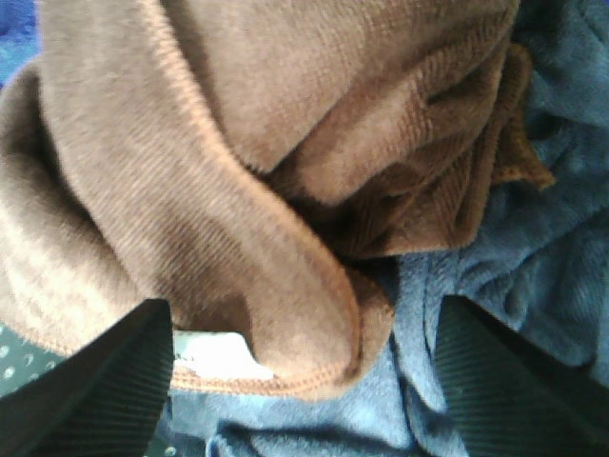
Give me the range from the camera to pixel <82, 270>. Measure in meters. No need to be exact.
Its depth is about 0.13 m.

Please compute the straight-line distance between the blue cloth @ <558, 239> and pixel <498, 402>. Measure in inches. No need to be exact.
It comes to 3 in.

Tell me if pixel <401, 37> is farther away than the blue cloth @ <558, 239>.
no

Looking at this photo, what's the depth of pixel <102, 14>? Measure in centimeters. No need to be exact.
I'd estimate 12 cm.

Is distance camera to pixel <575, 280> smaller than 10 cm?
no

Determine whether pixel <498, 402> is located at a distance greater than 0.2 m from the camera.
no

